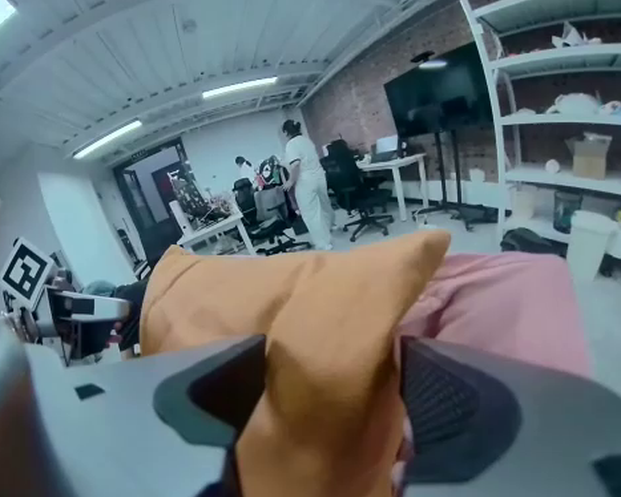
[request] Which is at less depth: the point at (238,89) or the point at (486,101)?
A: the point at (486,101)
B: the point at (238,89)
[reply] A
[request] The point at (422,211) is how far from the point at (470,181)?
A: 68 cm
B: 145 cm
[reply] A
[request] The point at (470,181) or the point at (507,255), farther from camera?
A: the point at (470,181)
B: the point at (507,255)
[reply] A
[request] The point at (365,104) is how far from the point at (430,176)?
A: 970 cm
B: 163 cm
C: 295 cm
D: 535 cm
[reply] B
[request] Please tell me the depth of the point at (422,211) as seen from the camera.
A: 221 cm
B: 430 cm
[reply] A
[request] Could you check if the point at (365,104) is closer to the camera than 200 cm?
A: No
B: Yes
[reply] A
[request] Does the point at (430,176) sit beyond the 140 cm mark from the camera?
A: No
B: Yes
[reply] B
